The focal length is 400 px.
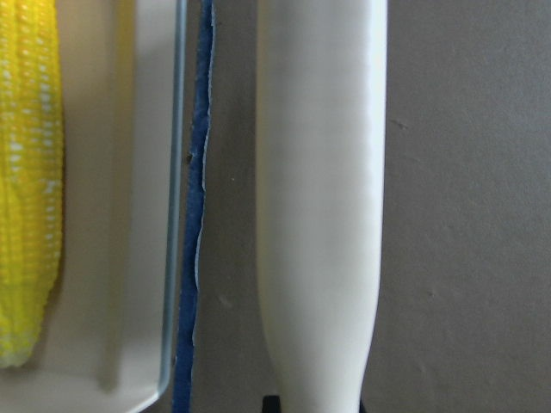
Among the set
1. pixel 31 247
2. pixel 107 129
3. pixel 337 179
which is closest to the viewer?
pixel 337 179

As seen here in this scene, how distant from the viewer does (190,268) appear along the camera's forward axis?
21.9cm

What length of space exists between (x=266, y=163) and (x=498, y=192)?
0.535 feet

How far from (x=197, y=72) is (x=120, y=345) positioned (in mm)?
151

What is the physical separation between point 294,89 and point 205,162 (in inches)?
4.82

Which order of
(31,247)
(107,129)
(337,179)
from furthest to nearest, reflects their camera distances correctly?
(107,129)
(31,247)
(337,179)

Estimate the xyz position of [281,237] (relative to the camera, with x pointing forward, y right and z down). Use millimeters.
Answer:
(105, 1, 9)

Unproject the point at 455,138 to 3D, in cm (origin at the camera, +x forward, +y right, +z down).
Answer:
(21.6, 9.7, -3.6)

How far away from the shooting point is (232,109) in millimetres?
218

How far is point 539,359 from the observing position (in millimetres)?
215

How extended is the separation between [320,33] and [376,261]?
0.205 feet

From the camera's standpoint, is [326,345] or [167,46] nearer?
[326,345]

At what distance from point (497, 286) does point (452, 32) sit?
5.52 inches

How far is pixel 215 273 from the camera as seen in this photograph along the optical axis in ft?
0.716

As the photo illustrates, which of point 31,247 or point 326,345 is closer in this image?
point 326,345

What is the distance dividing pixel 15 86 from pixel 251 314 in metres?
0.161

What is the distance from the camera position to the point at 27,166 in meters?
0.182

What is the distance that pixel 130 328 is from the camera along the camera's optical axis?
0.680ft

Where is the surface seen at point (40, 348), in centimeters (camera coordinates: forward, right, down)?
(20.6, -12.2, 7.5)

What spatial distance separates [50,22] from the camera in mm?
200

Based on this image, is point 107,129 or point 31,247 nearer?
point 31,247

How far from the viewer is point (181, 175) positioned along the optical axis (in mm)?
218

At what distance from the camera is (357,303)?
0.346 ft
